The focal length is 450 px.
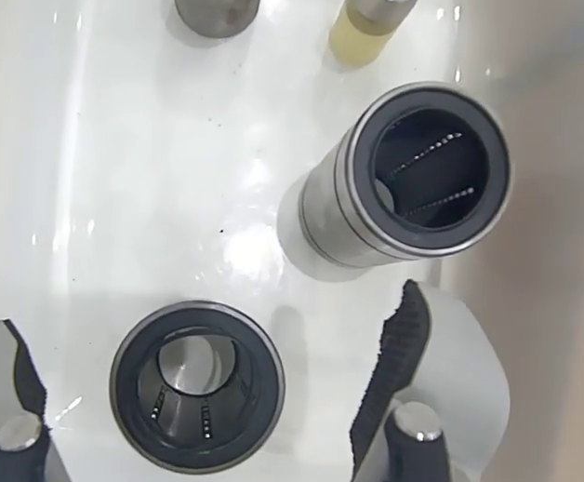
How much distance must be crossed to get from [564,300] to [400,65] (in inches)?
5.03

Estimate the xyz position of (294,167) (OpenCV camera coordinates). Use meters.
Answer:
(0.000, -0.032, 0.206)

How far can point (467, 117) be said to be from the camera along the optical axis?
14.4cm

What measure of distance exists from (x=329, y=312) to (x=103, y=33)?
15.7cm

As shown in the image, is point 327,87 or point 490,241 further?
point 327,87

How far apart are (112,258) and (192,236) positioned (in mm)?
36

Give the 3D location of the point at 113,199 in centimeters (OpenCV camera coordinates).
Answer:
(-7.7, -1.8, 19.0)

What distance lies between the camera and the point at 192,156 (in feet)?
0.652

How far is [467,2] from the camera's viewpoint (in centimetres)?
22.3

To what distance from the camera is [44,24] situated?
0.630ft

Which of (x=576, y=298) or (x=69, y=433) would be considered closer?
(x=576, y=298)

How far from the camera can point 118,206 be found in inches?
7.49

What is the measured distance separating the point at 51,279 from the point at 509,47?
20.8cm

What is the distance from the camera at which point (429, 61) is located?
0.222 meters

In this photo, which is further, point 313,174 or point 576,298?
point 313,174

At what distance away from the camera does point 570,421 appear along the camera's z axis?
0.433ft

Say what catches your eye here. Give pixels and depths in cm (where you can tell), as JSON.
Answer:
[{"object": "silver bearing", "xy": [399, 180], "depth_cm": 19.1}, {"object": "black-rimmed bearing", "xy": [197, 396]}]

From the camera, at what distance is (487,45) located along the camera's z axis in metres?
0.208
